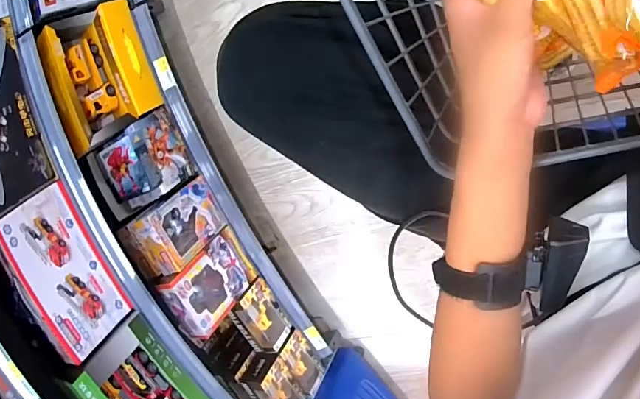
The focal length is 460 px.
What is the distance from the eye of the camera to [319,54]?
1.246 ft

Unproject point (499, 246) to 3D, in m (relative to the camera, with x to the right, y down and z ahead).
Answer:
(0.112, 0.031, 0.272)

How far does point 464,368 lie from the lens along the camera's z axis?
0.308 meters

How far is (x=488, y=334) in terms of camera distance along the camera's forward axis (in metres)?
0.293

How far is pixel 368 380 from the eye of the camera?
1522mm

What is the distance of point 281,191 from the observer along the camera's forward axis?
140.1 cm

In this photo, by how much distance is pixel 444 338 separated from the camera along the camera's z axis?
0.313 meters

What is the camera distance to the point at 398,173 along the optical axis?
0.403m

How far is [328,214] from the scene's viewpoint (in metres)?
1.346

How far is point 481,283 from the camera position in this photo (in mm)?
281
